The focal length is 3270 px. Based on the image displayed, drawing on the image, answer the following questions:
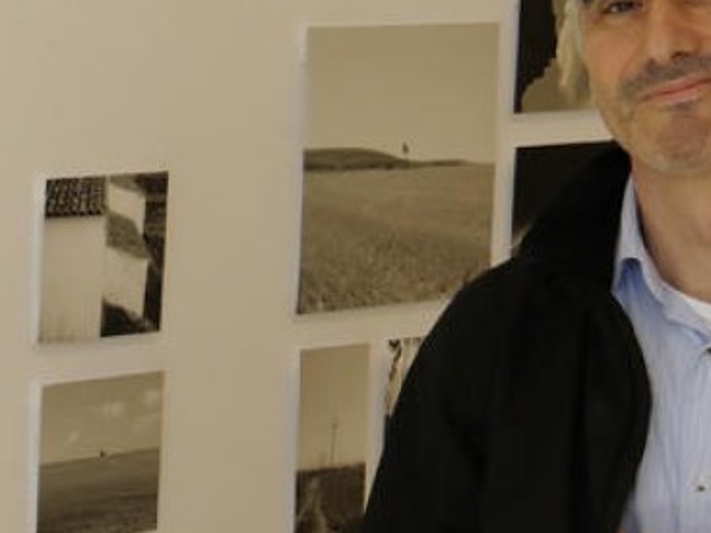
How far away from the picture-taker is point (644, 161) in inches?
103

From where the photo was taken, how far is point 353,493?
11.3ft

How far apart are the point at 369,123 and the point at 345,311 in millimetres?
195

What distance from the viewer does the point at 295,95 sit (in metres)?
3.29

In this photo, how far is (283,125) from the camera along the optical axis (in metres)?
3.29

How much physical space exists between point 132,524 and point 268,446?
20 centimetres

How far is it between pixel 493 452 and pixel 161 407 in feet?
2.12

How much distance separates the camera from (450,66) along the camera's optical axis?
3.45m

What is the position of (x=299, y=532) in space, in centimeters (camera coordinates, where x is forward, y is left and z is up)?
(339, 6, -28)

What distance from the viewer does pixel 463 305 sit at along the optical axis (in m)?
2.72

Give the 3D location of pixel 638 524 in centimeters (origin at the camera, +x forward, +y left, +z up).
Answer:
(265, -23, -21)

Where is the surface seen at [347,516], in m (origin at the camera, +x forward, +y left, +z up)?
(3.44, 0.01, -0.26)

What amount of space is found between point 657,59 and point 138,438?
0.83 metres

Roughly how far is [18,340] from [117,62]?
11.1 inches

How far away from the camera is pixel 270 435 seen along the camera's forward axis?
334 cm

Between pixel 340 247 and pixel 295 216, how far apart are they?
7 cm

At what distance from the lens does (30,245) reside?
3.05 metres

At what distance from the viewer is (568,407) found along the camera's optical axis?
2.62 metres
